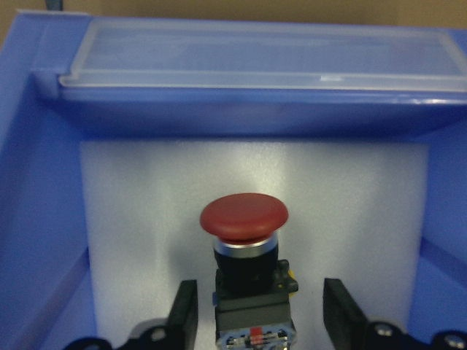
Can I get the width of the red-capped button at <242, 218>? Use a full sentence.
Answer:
The red-capped button at <242, 218> measures 1.5 inches across.
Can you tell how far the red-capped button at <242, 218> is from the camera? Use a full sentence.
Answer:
Relative to the camera, the red-capped button at <242, 218> sits at a depth of 5.7 inches.
